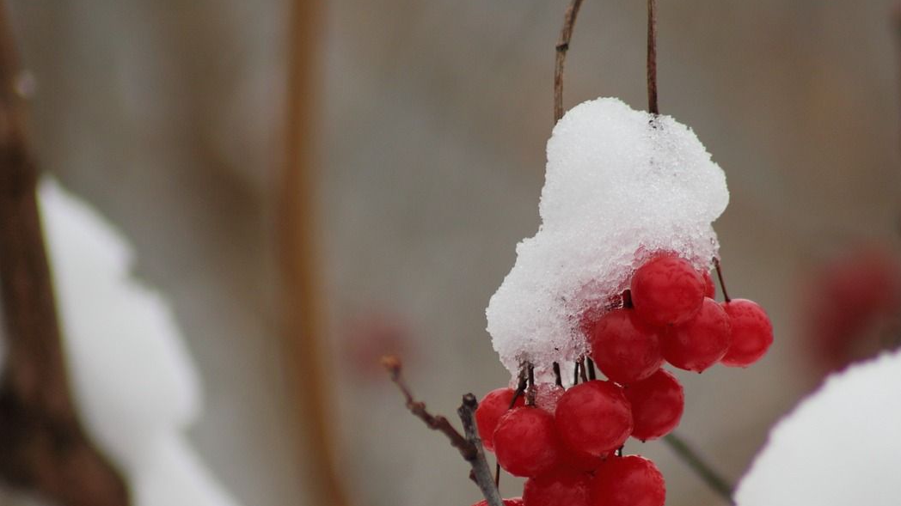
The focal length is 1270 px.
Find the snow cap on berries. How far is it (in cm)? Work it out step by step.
Pixel: (603, 225)
Endpoints: (502, 362), (680, 124)
Size in pixels = √((680 - 502)² + (362 - 124)²) = 297 px
True size ≈ 3.8 cm
Distance from the camera = focal length · true size / size in pixels = 1270 · 3.8 / 297 = 16.2 cm
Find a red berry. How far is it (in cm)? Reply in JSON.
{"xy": [628, 491], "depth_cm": 16.7}
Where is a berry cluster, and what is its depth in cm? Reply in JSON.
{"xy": [608, 411], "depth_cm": 16.0}
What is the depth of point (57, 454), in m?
0.28
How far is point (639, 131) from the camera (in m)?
0.17
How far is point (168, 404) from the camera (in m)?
0.29
